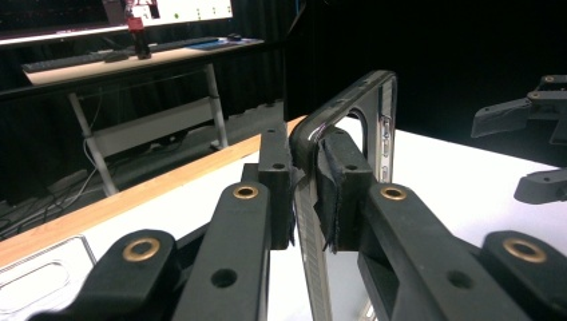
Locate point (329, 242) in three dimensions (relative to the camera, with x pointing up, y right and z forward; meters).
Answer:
(-0.027, 0.015, 0.096)

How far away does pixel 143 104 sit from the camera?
1899mm

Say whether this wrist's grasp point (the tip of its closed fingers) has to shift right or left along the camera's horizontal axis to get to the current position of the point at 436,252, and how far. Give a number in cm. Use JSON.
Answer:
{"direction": "right", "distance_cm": 2.0}

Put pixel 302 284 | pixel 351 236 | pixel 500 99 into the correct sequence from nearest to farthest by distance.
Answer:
pixel 351 236, pixel 302 284, pixel 500 99

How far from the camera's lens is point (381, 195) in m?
0.076

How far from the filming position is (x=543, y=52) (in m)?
0.843

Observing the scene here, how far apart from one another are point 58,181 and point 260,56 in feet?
5.591

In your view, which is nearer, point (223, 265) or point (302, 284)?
point (223, 265)

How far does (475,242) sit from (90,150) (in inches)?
66.31

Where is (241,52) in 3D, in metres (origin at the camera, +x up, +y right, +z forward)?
(0.481, -0.186, 1.291)

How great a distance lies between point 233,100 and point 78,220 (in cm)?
209.4

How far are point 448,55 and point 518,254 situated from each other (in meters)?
1.203

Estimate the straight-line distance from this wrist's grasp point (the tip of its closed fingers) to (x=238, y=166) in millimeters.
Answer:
407

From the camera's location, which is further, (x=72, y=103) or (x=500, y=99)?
(x=72, y=103)

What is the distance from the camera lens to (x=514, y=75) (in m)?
0.909

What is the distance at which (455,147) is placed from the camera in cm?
50.5

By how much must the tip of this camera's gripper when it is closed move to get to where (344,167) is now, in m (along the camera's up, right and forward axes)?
(0.000, 0.008, -0.029)

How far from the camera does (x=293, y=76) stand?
1531mm

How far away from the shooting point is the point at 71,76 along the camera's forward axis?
1000 mm

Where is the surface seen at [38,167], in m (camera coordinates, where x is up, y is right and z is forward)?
(-0.042, -1.443, 1.694)

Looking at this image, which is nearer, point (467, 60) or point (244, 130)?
point (467, 60)

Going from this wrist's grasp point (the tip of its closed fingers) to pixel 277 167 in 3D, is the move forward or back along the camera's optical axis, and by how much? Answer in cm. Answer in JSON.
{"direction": "back", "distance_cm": 2.5}

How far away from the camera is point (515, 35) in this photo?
0.878 meters

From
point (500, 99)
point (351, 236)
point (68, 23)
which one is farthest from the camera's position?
point (68, 23)

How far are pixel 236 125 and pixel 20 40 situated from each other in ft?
4.599

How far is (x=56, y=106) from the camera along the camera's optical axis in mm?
1663

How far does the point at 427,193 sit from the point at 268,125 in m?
2.001
